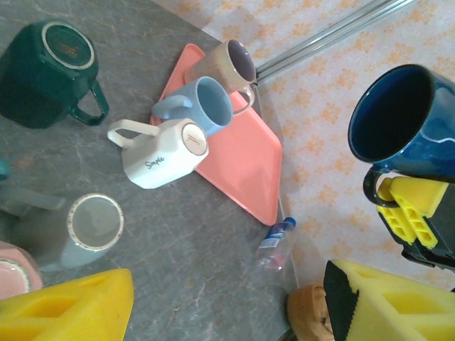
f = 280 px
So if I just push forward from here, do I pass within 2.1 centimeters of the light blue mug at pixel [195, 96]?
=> No
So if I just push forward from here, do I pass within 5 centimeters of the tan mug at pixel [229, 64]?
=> Yes
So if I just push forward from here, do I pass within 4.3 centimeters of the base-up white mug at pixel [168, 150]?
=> No
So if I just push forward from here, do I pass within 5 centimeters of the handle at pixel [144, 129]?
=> No
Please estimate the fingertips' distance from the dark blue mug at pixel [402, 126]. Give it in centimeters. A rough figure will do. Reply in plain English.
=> The distance separating the dark blue mug at pixel [402, 126] from the fingertips is 28 centimeters.
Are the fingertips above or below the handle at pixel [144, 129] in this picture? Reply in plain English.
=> The fingertips appear below the handle at pixel [144, 129] in the picture.
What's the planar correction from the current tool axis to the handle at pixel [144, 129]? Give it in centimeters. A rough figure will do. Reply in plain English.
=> The sideways and vertical offset from the gripper's axis to the handle at pixel [144, 129] is 11 centimeters left and 4 centimeters down.
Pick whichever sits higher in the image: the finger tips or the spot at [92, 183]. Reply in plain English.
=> In the image, the spot at [92, 183] appears higher than the finger tips.
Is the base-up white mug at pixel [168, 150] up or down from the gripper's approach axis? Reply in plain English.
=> To aim directly at the base-up white mug at pixel [168, 150], the end effector must shift, in its own frame, down.
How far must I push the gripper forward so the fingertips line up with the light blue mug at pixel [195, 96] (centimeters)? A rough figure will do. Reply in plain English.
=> The remaining forward travel before the fingers are even with the light blue mug at pixel [195, 96] is 37 centimeters.
